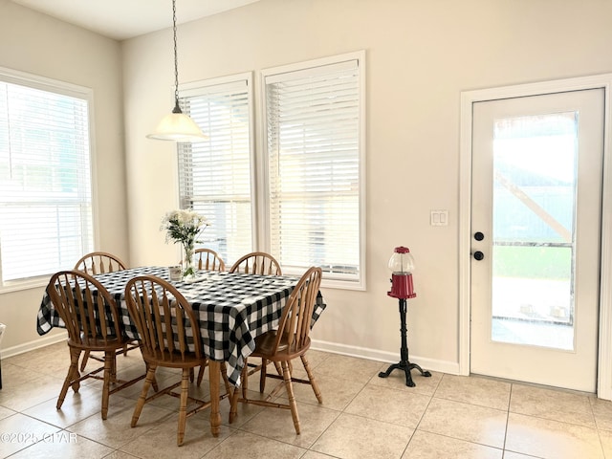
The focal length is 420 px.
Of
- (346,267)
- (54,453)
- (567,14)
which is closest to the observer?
(54,453)

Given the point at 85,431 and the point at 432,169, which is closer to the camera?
the point at 85,431

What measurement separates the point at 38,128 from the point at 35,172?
409mm

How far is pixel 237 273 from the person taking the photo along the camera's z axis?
3271 mm

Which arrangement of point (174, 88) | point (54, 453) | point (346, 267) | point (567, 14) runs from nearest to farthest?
point (54, 453), point (567, 14), point (346, 267), point (174, 88)

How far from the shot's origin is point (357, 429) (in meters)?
2.44

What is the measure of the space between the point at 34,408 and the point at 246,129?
2.71m

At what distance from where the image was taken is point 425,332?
3.29 m

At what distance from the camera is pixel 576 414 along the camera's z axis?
2.57m

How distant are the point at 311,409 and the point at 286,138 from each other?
228 centimetres

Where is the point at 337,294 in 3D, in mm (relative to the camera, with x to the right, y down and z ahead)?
(267, 554, 3619)

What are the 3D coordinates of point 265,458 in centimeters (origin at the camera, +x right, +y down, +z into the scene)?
(-21, 118, 218)

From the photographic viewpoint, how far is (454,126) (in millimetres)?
3096

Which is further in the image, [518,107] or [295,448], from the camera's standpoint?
[518,107]

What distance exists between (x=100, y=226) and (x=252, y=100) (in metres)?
2.14

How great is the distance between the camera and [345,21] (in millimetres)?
3420

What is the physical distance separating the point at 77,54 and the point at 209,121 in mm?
1503

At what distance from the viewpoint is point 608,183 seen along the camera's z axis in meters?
2.69

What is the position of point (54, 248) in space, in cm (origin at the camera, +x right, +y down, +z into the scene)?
(-243, 18, 407)

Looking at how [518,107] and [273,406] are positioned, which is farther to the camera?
[518,107]

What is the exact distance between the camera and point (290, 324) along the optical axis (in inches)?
93.9

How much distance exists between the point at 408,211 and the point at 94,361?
2884mm

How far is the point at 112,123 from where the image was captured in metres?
4.60
